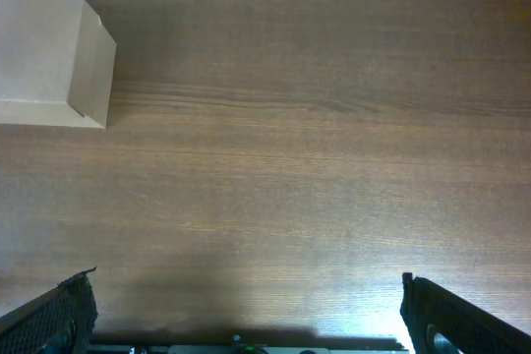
Measured along the approach axis, the fingertips are short of the box seen at (29, 48) by 32.3 cm.
The left/right displacement of the box seen at (29, 48) relative to the tool tip is 26.2 cm to the left.
In the gripper frame, the vertical correction needed to align with the box seen at (29, 48) is 5.3 cm up.
